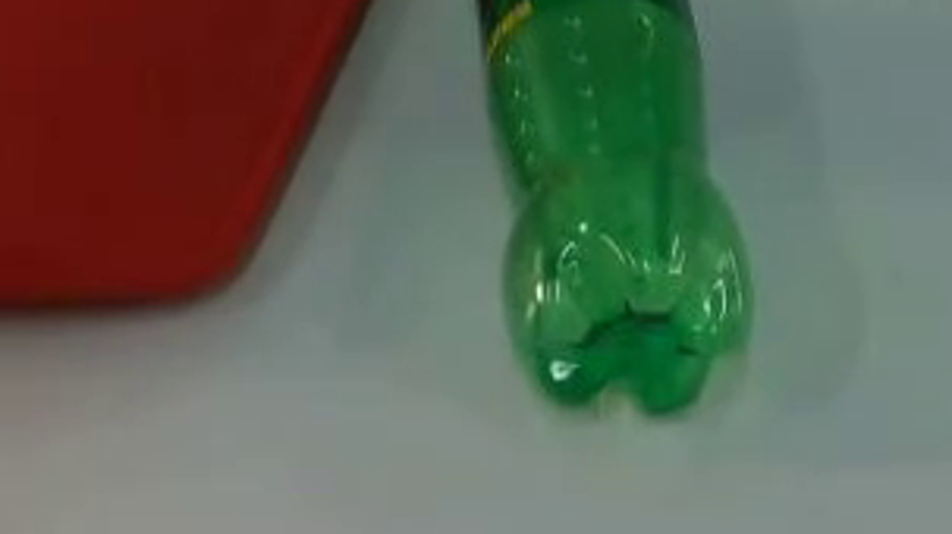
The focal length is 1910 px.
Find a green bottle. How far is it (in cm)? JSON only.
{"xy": [629, 281], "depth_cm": 45.7}
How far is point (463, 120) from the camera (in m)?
0.557
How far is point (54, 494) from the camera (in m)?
0.473
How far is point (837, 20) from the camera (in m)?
0.583
